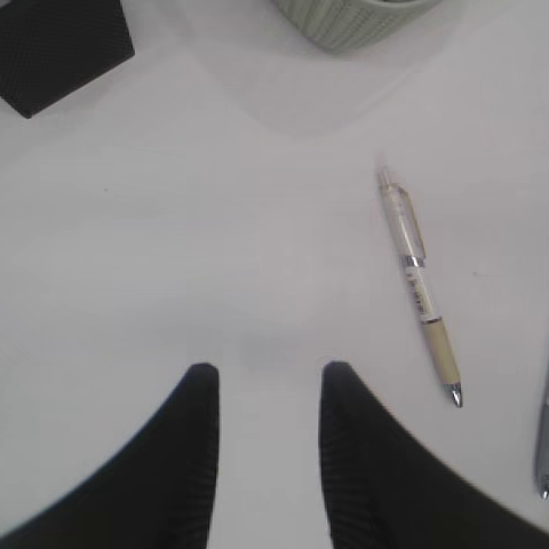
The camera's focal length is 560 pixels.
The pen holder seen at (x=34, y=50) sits 24.7 cm from the camera.
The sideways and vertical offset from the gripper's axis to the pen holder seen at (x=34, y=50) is 10.2 cm left and 6.7 cm up.
